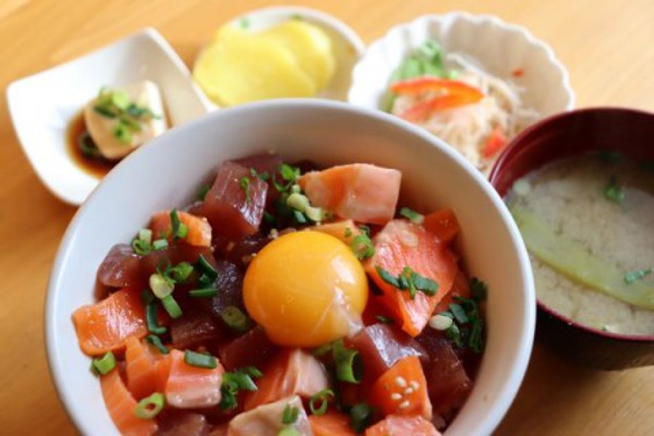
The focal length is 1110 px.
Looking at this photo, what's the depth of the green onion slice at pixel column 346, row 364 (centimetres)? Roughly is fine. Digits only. 37
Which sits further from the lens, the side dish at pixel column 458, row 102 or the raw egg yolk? side dish
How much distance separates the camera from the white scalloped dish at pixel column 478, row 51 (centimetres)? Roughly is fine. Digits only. 55
